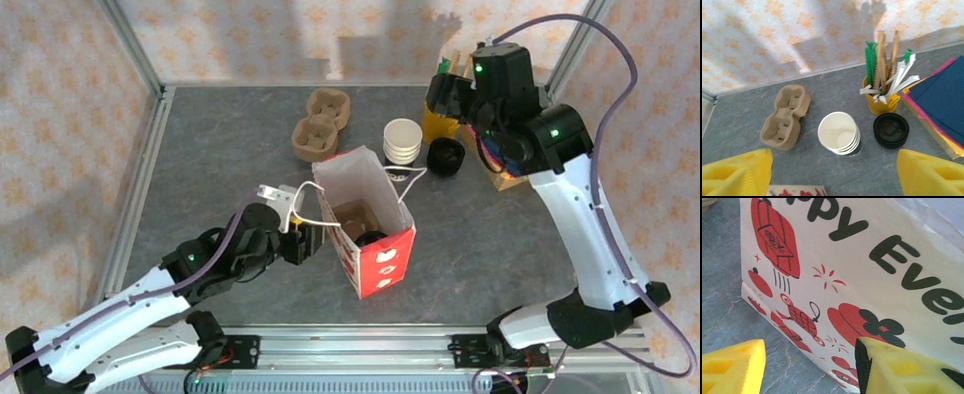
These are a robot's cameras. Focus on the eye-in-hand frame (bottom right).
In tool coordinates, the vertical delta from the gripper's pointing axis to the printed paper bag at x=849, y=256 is 3.8 cm up.
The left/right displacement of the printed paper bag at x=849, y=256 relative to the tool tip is 2.0 cm right.
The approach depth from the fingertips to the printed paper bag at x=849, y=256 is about 2.5 cm.
